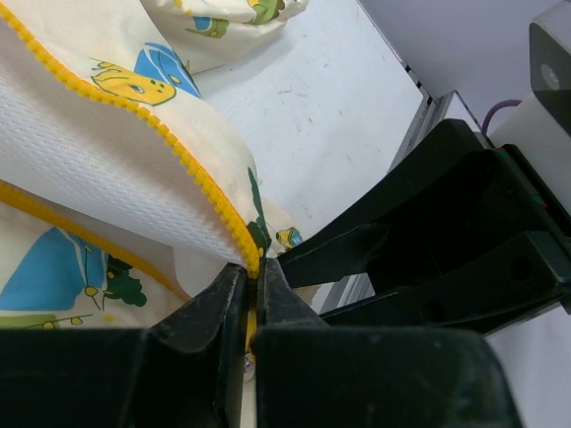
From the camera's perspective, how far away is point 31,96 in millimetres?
118

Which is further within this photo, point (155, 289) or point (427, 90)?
point (427, 90)

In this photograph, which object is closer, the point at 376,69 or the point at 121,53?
the point at 121,53

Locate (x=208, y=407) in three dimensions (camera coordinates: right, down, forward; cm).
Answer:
(-1.2, 3.1, 6.0)

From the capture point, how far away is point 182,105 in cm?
13.1

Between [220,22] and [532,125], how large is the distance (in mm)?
210

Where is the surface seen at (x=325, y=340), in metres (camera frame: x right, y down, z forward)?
(0.004, 0.011, 0.034)

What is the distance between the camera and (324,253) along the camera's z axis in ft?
0.590

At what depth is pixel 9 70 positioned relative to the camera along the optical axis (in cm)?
11.6

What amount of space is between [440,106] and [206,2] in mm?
448

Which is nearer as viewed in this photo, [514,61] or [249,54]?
[249,54]

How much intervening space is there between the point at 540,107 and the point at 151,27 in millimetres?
154

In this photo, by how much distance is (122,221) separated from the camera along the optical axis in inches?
5.22

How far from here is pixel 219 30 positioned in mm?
275

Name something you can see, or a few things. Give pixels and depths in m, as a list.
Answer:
- zipper tape (174, 145): 0.119 m

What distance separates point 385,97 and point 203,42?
27.4cm

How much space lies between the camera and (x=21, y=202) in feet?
0.539

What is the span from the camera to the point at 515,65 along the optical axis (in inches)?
21.48
